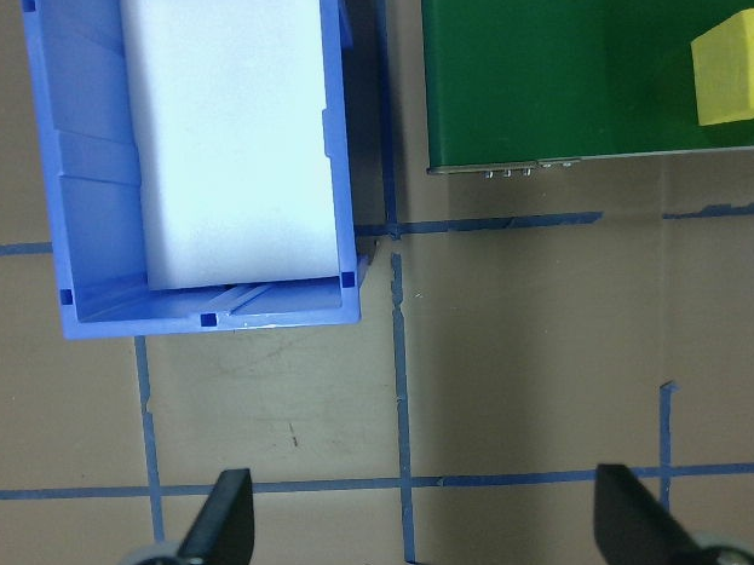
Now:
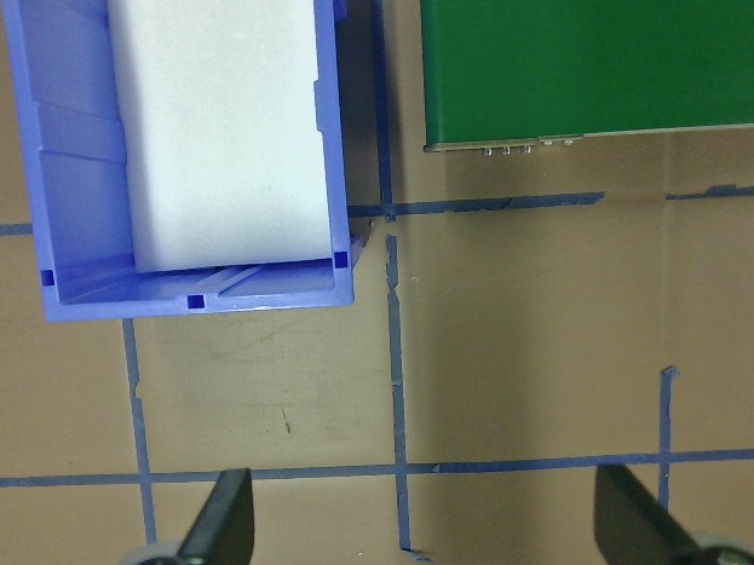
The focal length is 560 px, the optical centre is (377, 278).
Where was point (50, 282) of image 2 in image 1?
[68, 301]
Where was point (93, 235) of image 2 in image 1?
[109, 255]
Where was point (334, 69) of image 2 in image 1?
[341, 98]
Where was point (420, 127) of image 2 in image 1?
[423, 150]
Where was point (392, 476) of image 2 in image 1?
[397, 489]
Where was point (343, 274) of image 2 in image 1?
[350, 293]
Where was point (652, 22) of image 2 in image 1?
[646, 50]
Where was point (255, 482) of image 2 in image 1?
[263, 494]
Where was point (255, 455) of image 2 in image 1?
[263, 468]
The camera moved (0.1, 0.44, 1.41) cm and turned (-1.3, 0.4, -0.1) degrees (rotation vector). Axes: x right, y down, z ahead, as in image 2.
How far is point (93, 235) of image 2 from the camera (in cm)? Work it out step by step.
In image 1: (109, 255)
Lens distortion: small
Corrected for the turn = (109, 255) rotated by (1.3, -0.4, 0.1) degrees = (104, 242)
Disparity in x = 104 - 93 = 11 px
Pixels from centre = 104 - 377 = -273 px
Depth = (focal length * move right - pixels from centre * move ahead) / disparity = (560 * 0.1 - (-273) * 1.41) / 11 = (56 - (-384.93)) / 11 = 440.93 / 11 = 40.1 cm
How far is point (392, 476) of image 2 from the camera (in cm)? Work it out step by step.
In image 1: (397, 489)
Lens distortion: small
Corrected for the turn = (397, 489) rotated by (1.3, -0.4, 0.1) degrees = (393, 475)
Disparity in x = 393 - 392 = 1 px, too small to triangulate
Depth by eye ≈ 52.0 cm
